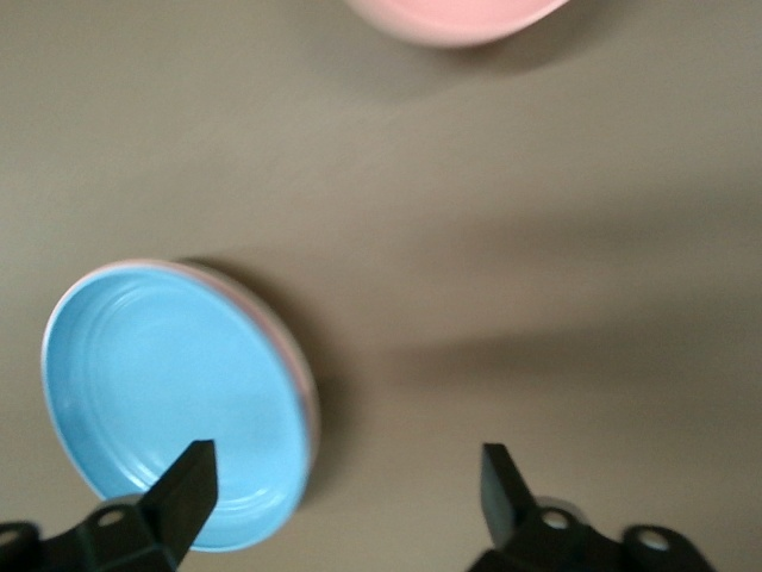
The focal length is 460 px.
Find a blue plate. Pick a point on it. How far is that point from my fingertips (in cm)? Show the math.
Where the fingertips would meet: at (353, 455), depth ≈ 16.4 cm
Blue plate: at (164, 356), depth ≈ 30.7 cm
Ahead = object depth − fingertip depth = 30.7 − 16.4 = 14.3 cm
Right of the fingertips ≈ -13.6 cm
Down from the fingertips ≈ -1.4 cm
Distance = √(ahead² + right² + down²) = √(14.3² + (-13.6)² + (-1.4)²) = 19.8 cm
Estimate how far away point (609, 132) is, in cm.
24.0
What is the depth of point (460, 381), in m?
0.289
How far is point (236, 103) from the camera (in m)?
0.273
